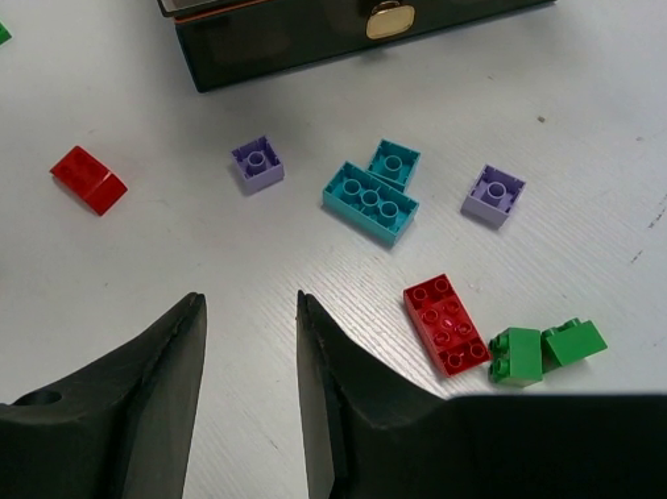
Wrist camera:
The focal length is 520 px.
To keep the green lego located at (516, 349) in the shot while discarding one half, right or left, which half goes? left
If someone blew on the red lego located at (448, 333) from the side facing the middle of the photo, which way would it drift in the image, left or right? right
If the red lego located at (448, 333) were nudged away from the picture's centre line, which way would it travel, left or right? right
